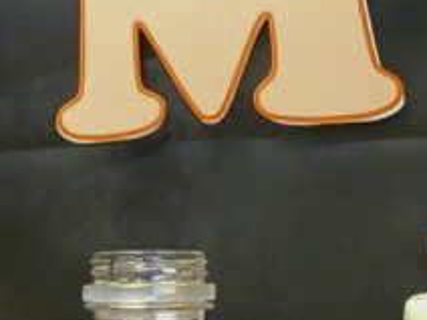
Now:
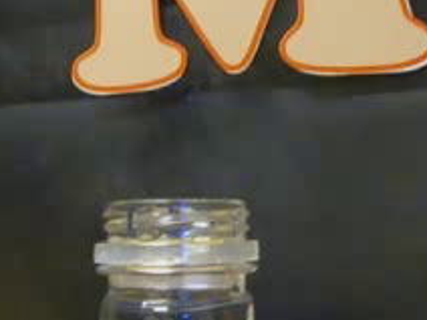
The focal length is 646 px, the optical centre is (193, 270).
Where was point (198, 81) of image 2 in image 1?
[176, 131]
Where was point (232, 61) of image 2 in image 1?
[209, 111]
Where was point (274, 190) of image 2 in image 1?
[250, 234]
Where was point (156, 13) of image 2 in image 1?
[137, 64]
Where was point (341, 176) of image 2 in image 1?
[312, 220]
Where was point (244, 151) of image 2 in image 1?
[221, 198]
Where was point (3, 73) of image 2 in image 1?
out of view
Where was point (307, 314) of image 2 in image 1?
out of view
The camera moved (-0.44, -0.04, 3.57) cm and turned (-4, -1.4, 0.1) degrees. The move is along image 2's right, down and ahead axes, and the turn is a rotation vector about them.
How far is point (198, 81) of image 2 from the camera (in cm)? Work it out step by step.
Match in image 1: (176, 131)
Lens distortion: too large to triangulate
Estimated depth ≈ 58.5 cm
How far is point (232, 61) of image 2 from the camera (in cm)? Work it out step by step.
Match in image 1: (209, 111)
Lens distortion: too large to triangulate
Estimated depth ≈ 56.9 cm
